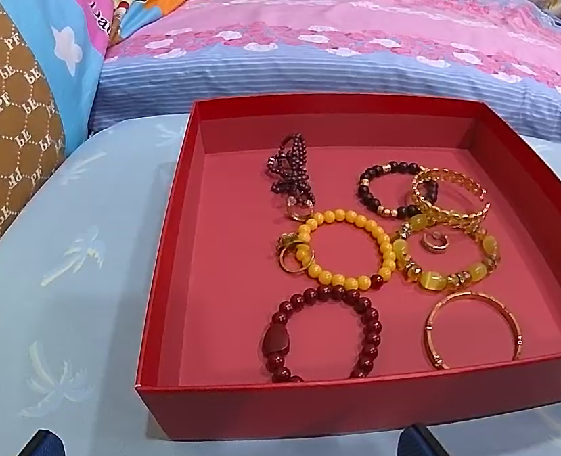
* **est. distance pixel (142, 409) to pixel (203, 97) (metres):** 0.355
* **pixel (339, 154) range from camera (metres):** 0.326
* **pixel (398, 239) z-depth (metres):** 0.240
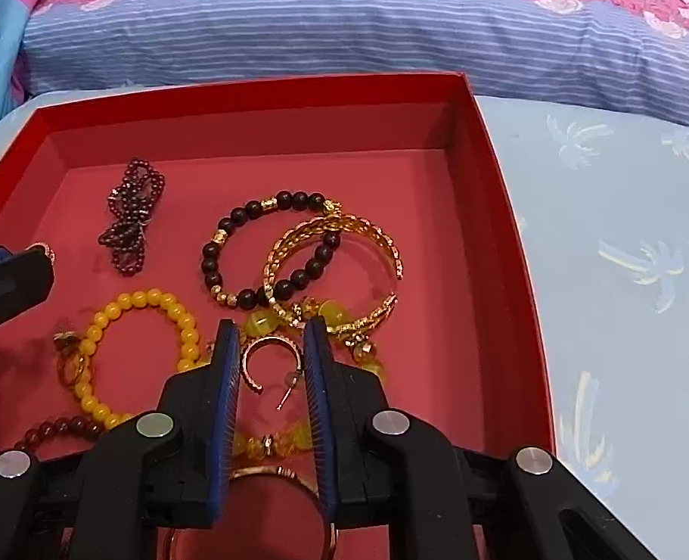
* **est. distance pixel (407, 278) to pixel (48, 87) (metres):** 0.393
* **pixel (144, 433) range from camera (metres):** 0.074
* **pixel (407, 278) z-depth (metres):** 0.199
